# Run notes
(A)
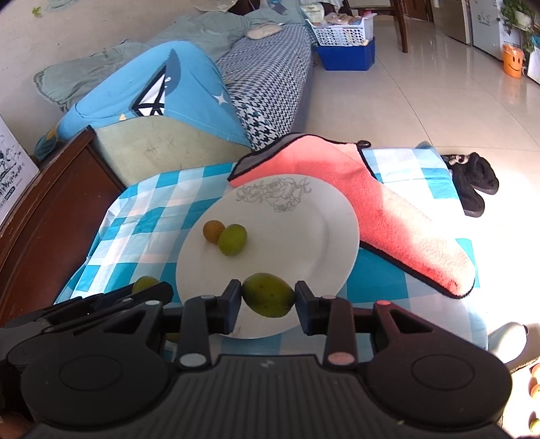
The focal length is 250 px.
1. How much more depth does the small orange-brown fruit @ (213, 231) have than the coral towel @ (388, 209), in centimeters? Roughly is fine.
6 centimetres.
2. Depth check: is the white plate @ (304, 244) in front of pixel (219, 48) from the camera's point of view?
Yes.
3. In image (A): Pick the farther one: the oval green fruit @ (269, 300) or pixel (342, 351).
The oval green fruit @ (269, 300).
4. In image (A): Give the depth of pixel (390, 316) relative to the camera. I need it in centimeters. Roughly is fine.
7 centimetres.
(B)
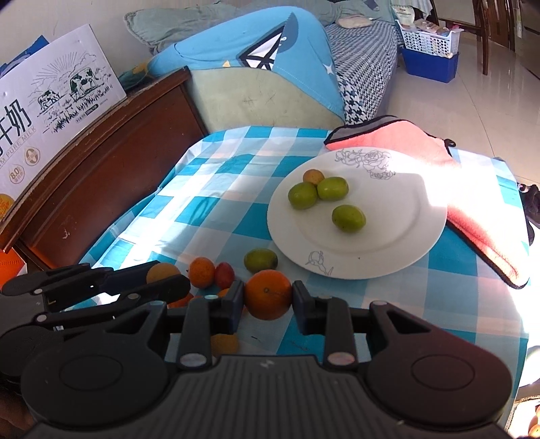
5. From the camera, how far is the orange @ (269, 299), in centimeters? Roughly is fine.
13 centimetres.
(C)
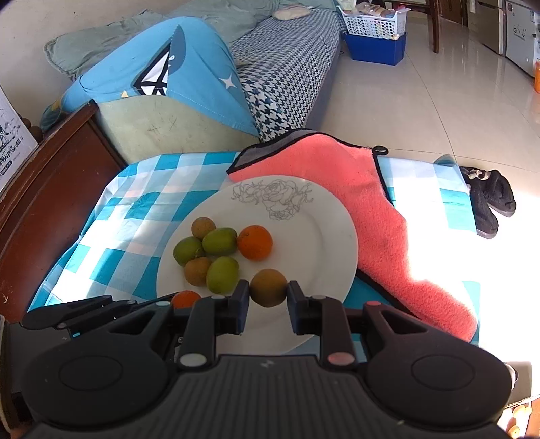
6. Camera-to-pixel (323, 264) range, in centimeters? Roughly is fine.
21 centimetres.
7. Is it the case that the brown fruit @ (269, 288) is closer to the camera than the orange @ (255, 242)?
Yes.
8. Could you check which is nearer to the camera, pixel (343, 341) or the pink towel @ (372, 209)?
Pixel (343, 341).
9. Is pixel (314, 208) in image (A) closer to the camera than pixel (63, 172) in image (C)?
Yes.
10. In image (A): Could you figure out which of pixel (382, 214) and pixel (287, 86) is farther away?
Pixel (287, 86).
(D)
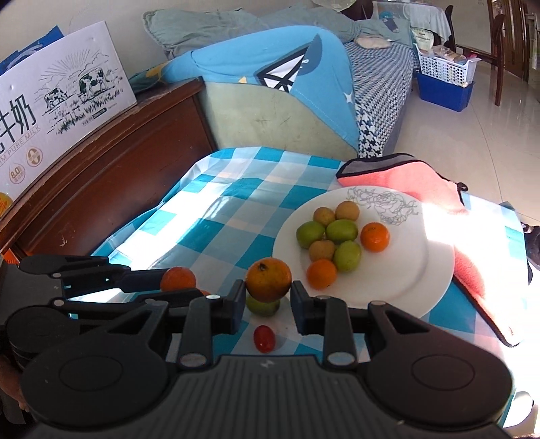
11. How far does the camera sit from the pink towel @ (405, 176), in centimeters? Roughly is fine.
31 centimetres.
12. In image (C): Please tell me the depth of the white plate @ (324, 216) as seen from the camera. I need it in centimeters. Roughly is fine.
24 centimetres.
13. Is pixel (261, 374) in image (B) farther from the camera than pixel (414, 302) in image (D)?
No.
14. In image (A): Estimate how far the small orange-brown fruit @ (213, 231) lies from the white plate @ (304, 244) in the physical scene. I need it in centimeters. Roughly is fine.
10 centimetres.
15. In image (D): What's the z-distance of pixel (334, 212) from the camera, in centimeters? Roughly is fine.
31 centimetres.
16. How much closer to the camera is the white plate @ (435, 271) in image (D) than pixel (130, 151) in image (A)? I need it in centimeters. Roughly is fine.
23 centimetres.
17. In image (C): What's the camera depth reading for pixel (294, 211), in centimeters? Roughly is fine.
26 centimetres.
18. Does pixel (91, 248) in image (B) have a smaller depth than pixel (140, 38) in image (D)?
Yes.
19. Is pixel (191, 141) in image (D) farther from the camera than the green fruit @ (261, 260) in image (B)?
Yes.
